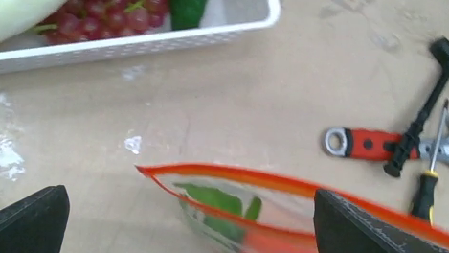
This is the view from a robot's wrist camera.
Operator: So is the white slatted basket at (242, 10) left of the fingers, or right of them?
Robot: right
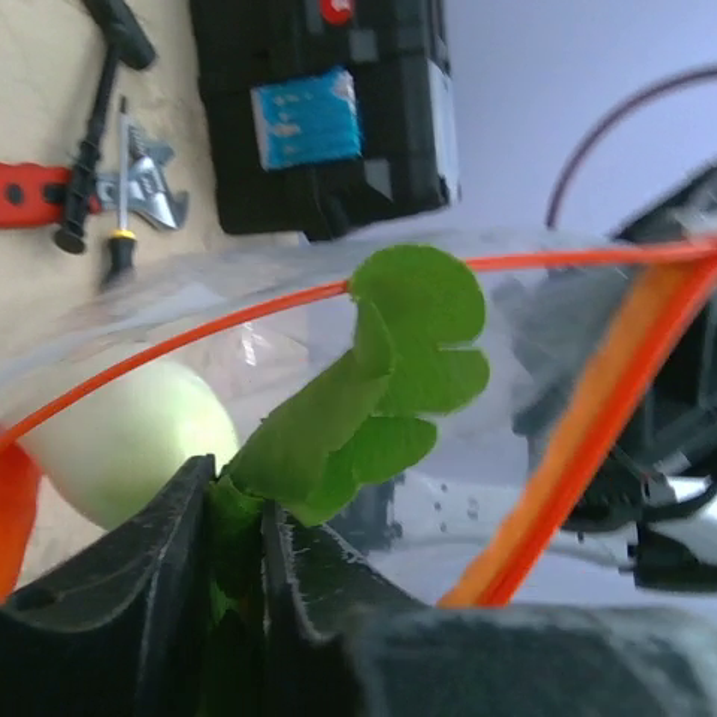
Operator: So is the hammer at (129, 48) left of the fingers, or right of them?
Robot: left
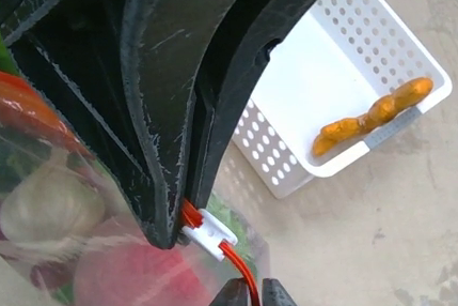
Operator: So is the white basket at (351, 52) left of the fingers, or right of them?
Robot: right
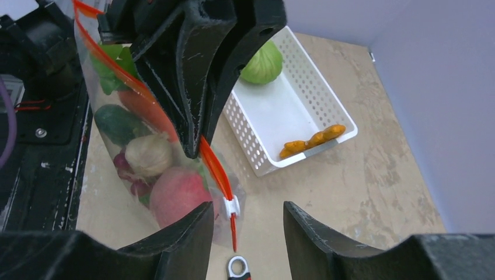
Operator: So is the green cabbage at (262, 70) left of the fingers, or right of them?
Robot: right
